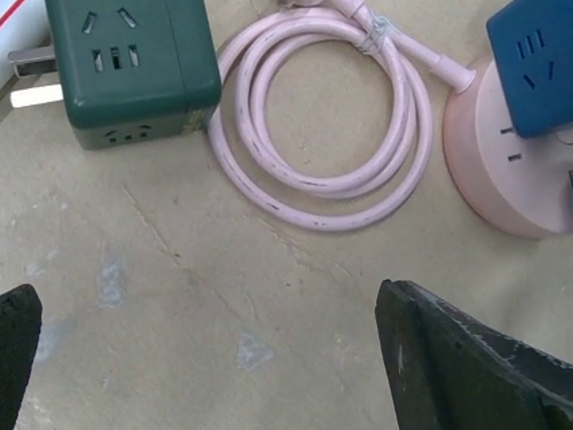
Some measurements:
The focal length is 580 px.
Operator: Treating the image as a 2D array with row 0 at the bottom, is the green cube socket at [131, 35] in a higher-numbered row than the round pink socket at [513, 172]?
Robot: yes
Operator: If the round pink socket at [513, 172] were moved to the other side of the green cube socket at [131, 35], which way would it travel in the picture, right or left?
Robot: left
Operator: In the camera's view, should the gripper head right or left to get from the green cube socket at [131, 35] to the round pink socket at [513, 172]?
Robot: right
